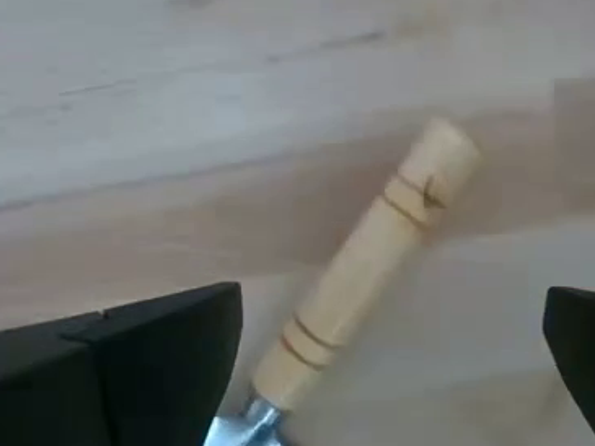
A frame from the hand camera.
Q: distance between the spot at pixel [240, 10] and the spot at pixel [281, 118] (inches)? Digits only.
=> 1.4
What is the distance between the spot at pixel [462, 427] and the spot at pixel [393, 370], measured point to point (inches)? Digits only.
=> 1.1
Checking: how far is the spot at pixel [421, 394] from my camera right now (inches)? Digits only.
=> 6.6
What distance is the spot at pixel [462, 427] from the camera at (inches)? Digits only.
=> 6.5
